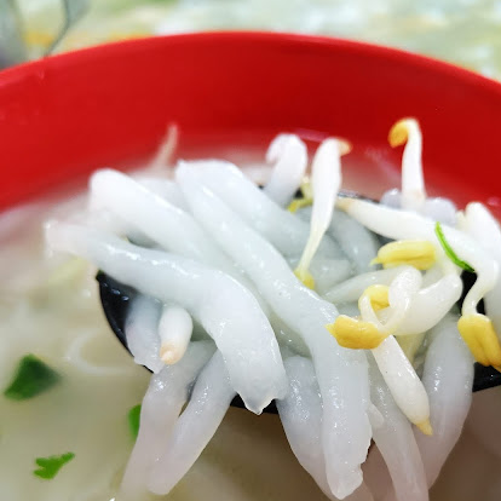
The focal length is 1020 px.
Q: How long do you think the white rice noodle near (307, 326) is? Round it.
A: Roughly 5 cm
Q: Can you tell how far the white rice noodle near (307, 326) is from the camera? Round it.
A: Roughly 15 cm
